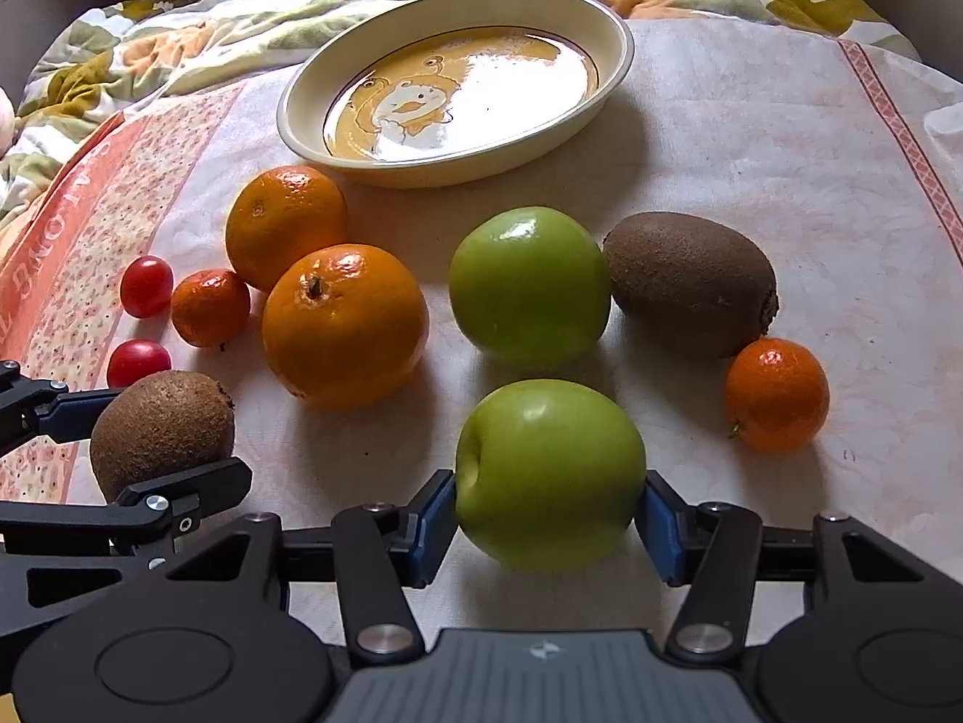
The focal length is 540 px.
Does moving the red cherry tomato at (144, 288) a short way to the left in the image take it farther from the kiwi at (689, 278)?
yes
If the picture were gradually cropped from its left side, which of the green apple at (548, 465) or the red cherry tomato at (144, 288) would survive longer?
the green apple
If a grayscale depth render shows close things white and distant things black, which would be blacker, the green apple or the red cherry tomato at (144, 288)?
the red cherry tomato
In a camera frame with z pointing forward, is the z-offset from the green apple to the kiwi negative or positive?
positive
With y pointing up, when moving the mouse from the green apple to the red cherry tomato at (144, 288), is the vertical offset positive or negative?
positive
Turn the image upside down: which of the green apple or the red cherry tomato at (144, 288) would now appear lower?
the red cherry tomato
